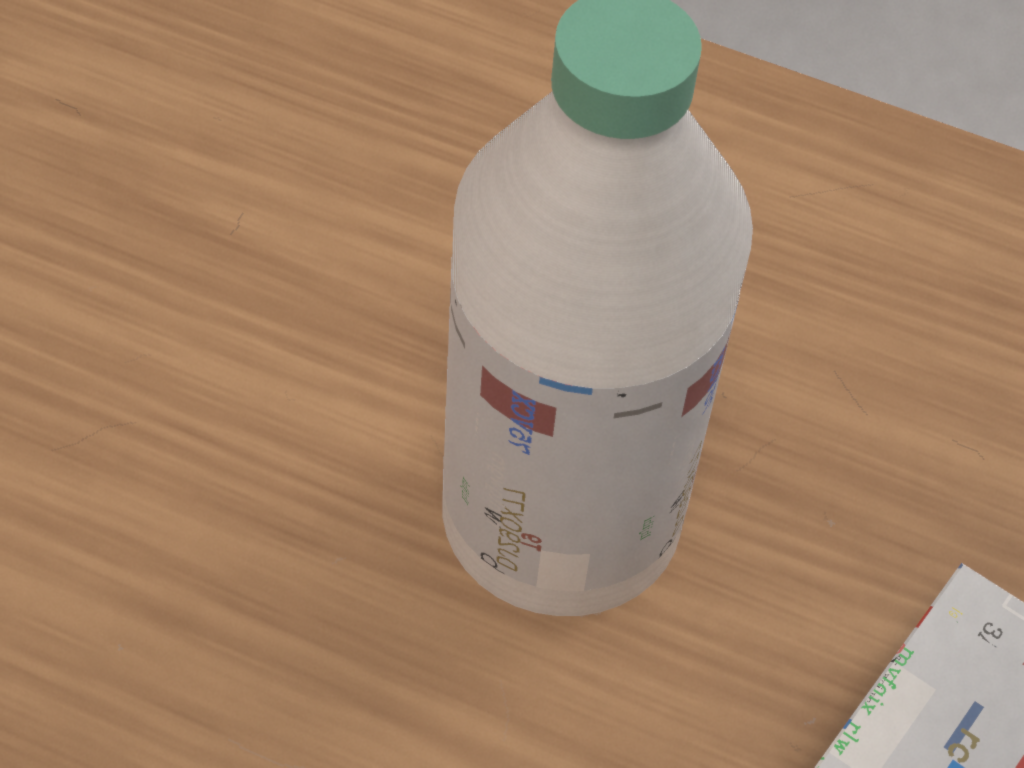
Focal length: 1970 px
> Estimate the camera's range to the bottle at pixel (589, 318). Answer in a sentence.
Looking through the camera, the bottle at pixel (589, 318) is about 430 millimetres away.
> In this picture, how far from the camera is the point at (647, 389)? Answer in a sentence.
The distance from the camera to the point at (647, 389) is 452 millimetres.
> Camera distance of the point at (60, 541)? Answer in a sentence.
Measured from the camera, the point at (60, 541) is 548 millimetres away.
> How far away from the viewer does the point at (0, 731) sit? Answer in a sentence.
The estimated depth of the point at (0, 731) from the camera is 516 millimetres.
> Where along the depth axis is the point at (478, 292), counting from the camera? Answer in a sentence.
The point at (478, 292) has a depth from the camera of 443 millimetres.
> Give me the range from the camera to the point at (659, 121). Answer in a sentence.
In camera coordinates, the point at (659, 121) has a depth of 404 millimetres.
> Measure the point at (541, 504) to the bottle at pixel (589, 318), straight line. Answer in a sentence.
The bottle at pixel (589, 318) lies at a distance from the point at (541, 504) of about 79 millimetres.
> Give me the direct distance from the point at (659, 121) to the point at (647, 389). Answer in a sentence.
The straight-line distance between the point at (659, 121) and the point at (647, 389) is 73 millimetres.
